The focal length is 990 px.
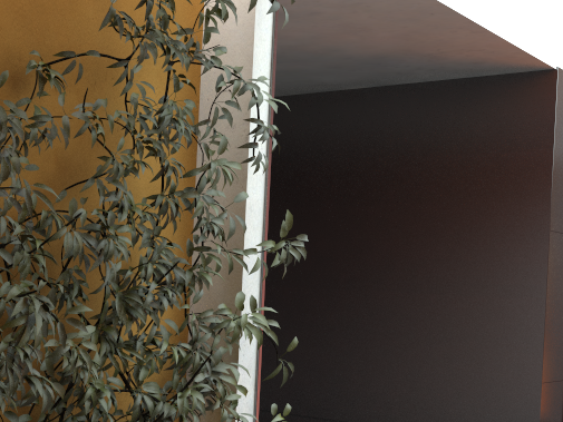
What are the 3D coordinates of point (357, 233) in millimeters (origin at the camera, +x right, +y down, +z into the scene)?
(537, 163, 7130)

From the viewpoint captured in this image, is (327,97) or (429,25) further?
(327,97)

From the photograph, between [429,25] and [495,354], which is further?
[495,354]

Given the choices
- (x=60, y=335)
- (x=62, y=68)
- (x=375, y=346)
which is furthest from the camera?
(x=375, y=346)

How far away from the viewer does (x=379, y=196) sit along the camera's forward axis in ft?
23.2

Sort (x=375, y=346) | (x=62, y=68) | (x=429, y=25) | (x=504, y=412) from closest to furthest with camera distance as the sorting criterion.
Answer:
(x=62, y=68), (x=429, y=25), (x=504, y=412), (x=375, y=346)

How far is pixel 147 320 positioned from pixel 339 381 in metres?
3.67

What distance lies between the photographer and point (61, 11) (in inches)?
130

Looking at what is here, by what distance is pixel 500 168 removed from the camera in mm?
6584

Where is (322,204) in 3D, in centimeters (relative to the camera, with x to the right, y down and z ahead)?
(30, -5, 731)

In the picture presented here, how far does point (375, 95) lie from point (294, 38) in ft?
4.64

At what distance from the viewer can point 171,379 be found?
374 centimetres

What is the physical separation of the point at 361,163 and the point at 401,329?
1220mm

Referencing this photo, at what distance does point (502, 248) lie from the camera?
652cm

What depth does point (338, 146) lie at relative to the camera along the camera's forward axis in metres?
7.29

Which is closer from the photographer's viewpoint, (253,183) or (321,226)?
(253,183)

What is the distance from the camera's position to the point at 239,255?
3.52 meters

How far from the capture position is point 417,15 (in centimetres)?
533

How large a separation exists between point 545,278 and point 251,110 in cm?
323

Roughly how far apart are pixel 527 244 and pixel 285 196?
6.21ft

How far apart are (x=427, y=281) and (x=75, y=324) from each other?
4447mm

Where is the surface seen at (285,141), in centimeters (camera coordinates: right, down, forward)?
(3, -52, 755)

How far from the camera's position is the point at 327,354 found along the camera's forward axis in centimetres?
717
